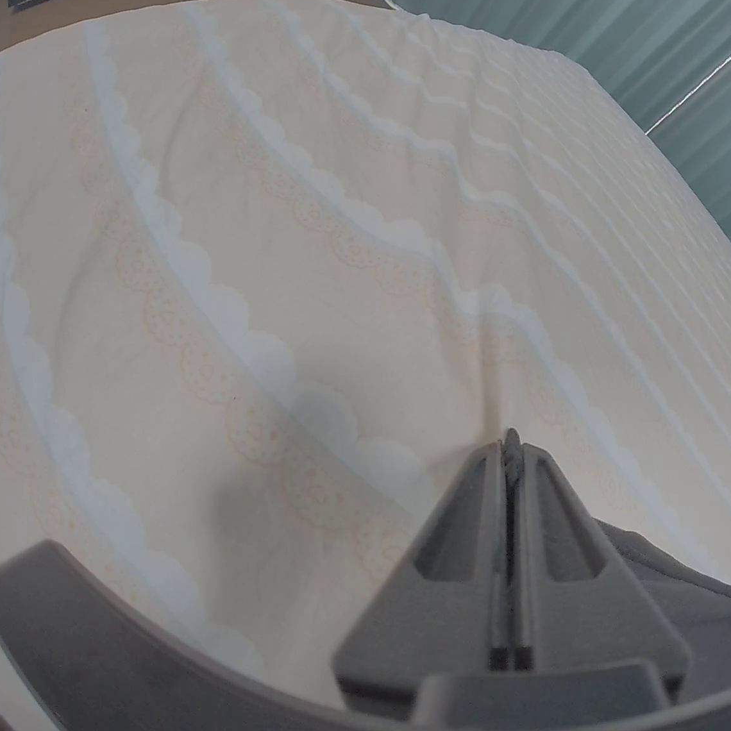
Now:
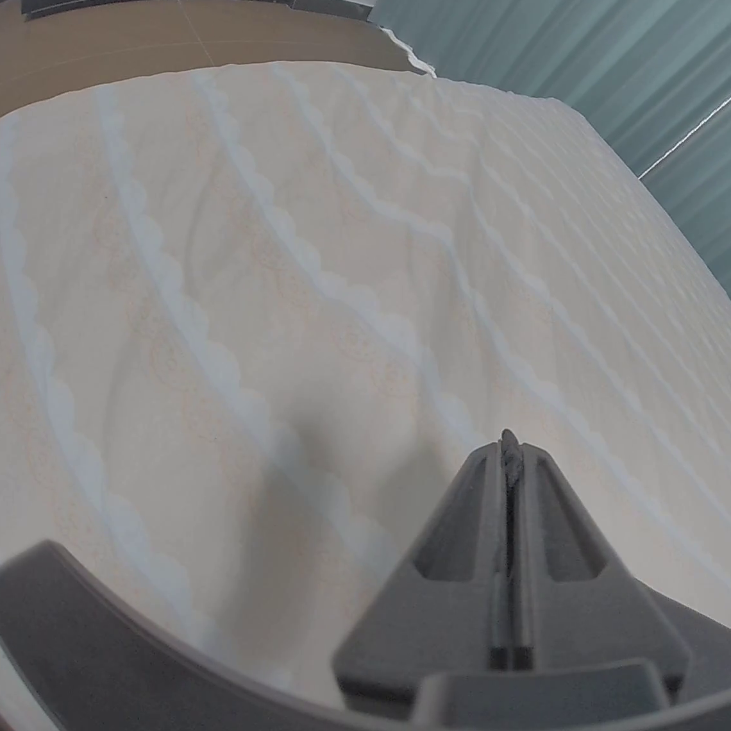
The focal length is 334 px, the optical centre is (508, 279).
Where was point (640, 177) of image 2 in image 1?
[646, 132]
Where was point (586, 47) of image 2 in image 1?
[586, 4]
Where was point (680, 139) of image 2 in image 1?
[685, 95]
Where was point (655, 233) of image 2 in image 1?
[663, 183]
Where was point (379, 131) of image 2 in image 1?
[374, 57]
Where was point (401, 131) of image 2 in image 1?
[398, 59]
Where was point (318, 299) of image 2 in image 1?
[306, 200]
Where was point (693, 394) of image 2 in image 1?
[711, 338]
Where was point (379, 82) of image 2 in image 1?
[373, 16]
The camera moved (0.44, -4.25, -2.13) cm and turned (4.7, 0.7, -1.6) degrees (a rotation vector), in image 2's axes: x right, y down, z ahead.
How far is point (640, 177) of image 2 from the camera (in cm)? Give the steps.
In image 1: (646, 132)
Lens distortion: too large to triangulate
Depth by eye: about 130.8 cm
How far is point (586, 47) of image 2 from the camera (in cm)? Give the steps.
In image 1: (586, 4)
Lens distortion: too large to triangulate
Depth by eye: about 120.5 cm
